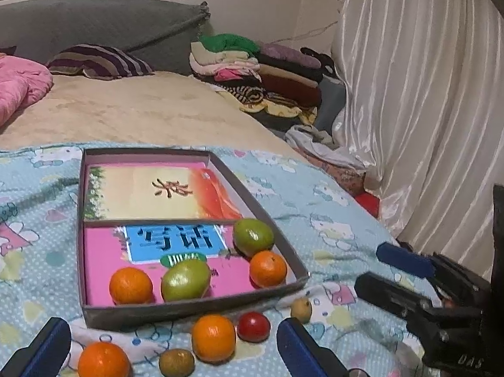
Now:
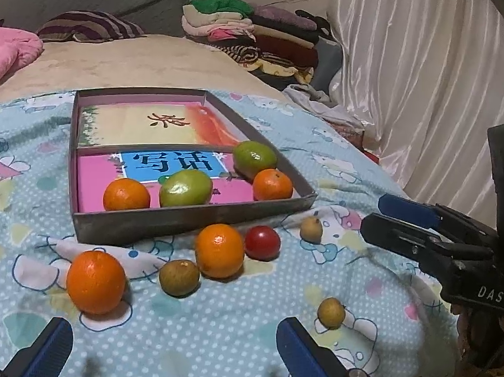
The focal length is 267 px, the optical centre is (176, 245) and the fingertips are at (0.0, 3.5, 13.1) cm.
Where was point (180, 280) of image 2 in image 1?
[177, 368]
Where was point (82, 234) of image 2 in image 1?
[90, 321]
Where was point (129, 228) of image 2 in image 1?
[133, 317]
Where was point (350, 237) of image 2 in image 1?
[339, 314]
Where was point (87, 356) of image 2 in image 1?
out of view
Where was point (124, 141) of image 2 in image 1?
[129, 215]
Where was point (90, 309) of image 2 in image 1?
out of view
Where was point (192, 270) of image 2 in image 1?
[187, 359]
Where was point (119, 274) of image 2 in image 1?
[124, 364]
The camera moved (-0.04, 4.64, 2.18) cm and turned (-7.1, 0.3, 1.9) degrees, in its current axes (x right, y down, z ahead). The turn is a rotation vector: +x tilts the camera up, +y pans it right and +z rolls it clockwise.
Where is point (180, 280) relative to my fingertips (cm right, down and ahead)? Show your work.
In image 1: (177, 368)
Lens distortion: too large to triangulate
Depth by eye ≈ 17.4 cm
Right of the camera = (x - centre x) * depth / focal length = (180 - 176) * 17.4 / 267 = 0.3 cm
Down from the camera = (y - centre y) * depth / focal length = (280 - 245) * 17.4 / 267 = 2.3 cm
Offset = (right, down, depth) - fingertips = (0.3, 2.3, 17.4) - (0.0, 3.5, 13.1) = (0.3, -1.2, 4.3) cm
Between the fingers? no
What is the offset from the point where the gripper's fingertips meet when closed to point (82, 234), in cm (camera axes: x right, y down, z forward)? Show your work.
In image 1: (90, 321)
Lens distortion: too large to triangulate
Depth by eye ≈ 18.6 cm
Right of the camera ≈ -6.9 cm
Down from the camera ≈ -0.8 cm
Offset = (right, down, depth) - fingertips = (-6.9, -0.8, 18.6) - (0.0, 3.5, 13.1) = (-6.9, -4.3, 5.5) cm
Between the fingers? no
